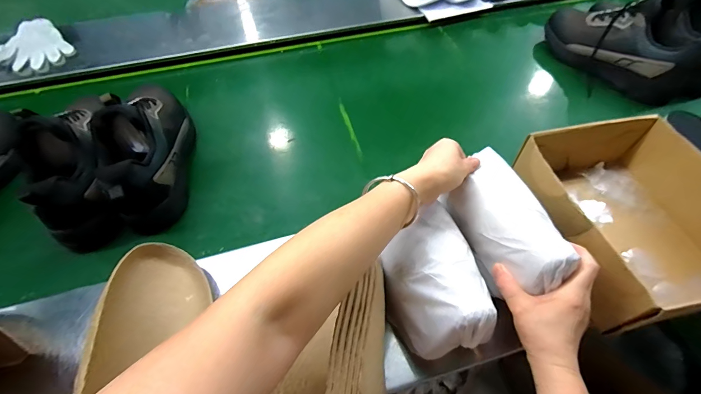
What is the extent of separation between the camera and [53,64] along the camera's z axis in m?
0.776

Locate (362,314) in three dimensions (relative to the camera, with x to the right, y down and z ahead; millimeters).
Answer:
(12, 121, 340)

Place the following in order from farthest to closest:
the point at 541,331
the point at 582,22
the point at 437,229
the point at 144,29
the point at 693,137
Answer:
the point at 144,29 > the point at 582,22 > the point at 693,137 > the point at 437,229 > the point at 541,331

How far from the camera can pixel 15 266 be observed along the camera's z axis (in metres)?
0.498

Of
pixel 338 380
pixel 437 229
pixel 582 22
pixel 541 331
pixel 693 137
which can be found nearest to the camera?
pixel 338 380

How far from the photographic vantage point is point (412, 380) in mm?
400

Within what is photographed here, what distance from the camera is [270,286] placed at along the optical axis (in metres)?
0.242

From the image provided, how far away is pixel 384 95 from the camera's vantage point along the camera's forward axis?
74.3cm

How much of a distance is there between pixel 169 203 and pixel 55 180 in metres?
0.143

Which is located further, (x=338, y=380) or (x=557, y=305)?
(x=557, y=305)

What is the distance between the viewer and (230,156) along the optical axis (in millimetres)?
641

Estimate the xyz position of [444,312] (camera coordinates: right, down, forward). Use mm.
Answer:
(95, 116, 336)

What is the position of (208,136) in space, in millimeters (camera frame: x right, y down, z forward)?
(-287, -121, 668)

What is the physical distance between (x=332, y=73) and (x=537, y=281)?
0.619 metres

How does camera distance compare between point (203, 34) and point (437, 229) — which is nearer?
point (437, 229)

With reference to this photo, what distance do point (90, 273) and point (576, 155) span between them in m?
0.776

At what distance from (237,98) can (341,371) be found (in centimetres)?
62.5

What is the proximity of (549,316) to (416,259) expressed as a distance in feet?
0.469

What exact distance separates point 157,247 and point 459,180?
15.28 inches

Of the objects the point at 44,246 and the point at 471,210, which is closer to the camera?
the point at 471,210

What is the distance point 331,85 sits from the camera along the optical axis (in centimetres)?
75.2

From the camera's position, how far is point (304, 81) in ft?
2.499

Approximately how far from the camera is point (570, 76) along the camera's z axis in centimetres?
75.4
